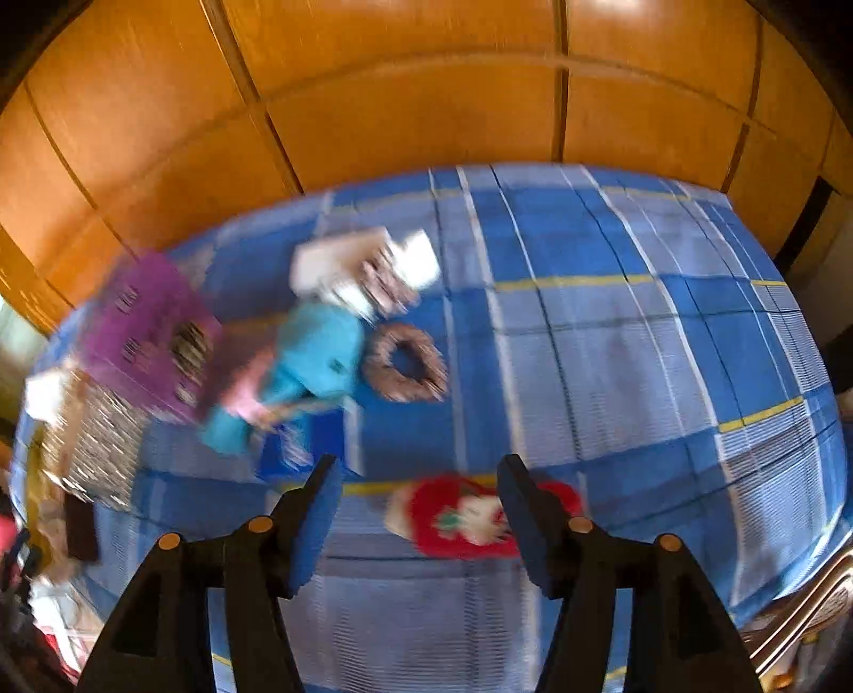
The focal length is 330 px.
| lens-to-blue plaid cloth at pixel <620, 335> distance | 231 mm |
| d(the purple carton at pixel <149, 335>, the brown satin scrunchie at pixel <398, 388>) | 201 mm |
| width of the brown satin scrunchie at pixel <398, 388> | 59 mm |
